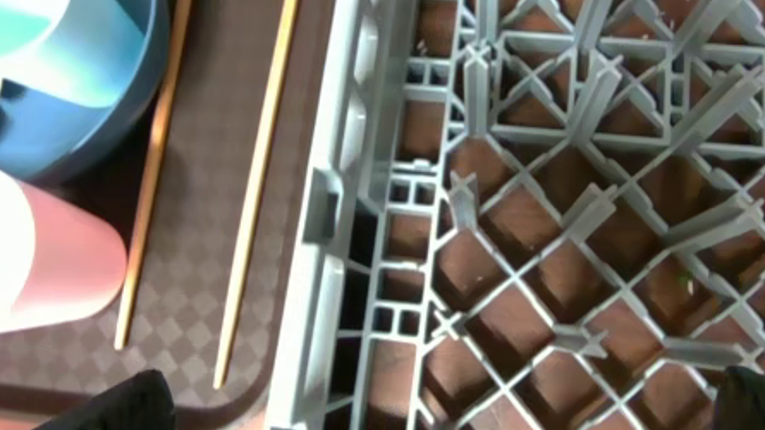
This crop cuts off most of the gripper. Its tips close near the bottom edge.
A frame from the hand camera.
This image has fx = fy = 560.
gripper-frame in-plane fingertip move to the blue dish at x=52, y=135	0.229 m left, then 0.024 m down.
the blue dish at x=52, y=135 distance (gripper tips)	0.338 m.
